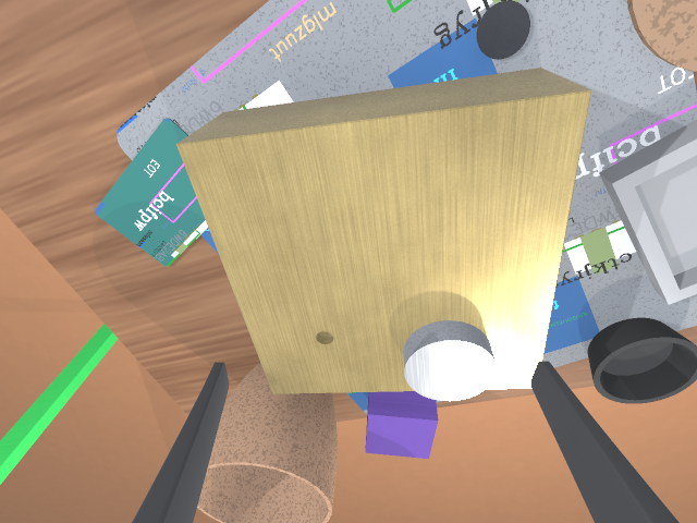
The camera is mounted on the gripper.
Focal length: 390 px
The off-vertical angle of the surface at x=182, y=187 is 90°.
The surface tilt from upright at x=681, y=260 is 90°.
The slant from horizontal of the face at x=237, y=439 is 89°.
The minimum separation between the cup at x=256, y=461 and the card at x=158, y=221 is 3.8 in.
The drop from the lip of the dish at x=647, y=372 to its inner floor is 0.7 in.
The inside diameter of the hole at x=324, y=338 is 0.4 in.
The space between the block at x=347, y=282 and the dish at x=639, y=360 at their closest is 2.0 in.
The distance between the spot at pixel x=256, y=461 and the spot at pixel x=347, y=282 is 4.6 in.
